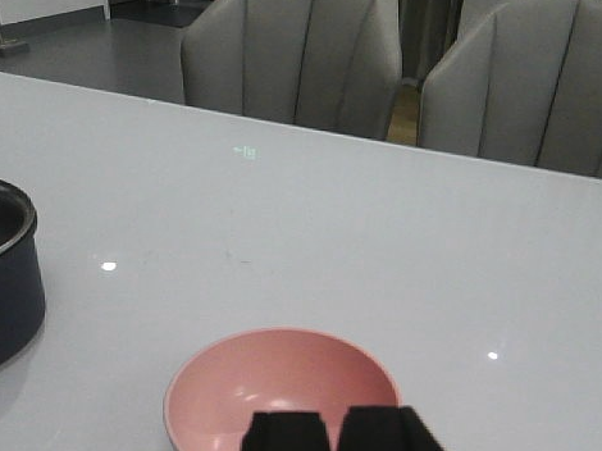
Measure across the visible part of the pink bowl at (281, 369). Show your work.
True size ≈ 13.6 cm
Edges: (165, 425), (380, 366)
Size in pixels = √((380 − 165)² + (425 − 366)²) = 223 px
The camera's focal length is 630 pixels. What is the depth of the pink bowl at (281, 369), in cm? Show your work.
Depth = focal length × true size / size in pixels = 630 × 13.6 / 223 = 38.4 cm
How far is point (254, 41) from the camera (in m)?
1.36
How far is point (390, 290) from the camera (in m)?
0.58
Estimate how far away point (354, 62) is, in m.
1.29
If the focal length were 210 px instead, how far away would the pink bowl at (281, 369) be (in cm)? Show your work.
Depth = focal length × true size / size in pixels = 210 × 13.6 / 223 = 12.8 cm
